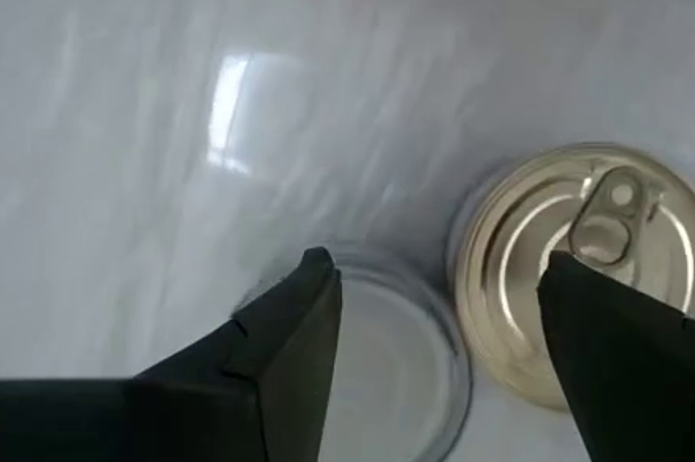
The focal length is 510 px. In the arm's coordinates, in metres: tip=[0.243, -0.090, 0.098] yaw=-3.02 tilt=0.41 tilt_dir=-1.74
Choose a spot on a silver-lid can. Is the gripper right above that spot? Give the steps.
Silver-lid can: pixel (592, 201)
Spot straight below the gripper: (390, 250)
Gap right in the image ≈ 0.060 m
Gap up in the image ≈ 0.017 m
Image right, in the arm's axes = (cos(yaw), sin(yaw)) = (cos(-3.02), sin(-3.02)) = (-0.993, -0.121)
Image up, in the arm's axes = (-sin(yaw), cos(yaw)) = (0.121, -0.993)
Move = gap right × image right + gap up × image up = 0.060 × (-0.993, -0.121) + 0.017 × (0.121, -0.993) = (-0.058, -0.024) m
Goal = tip + move = (0.243, -0.090) + (-0.058, -0.024) = (0.185, -0.114) m
Length of the move = √((-0.058)² + (-0.024)²) = 0.063 m
Lined up (within 0.02 m)? 0.063 ≥ 0.02, so no
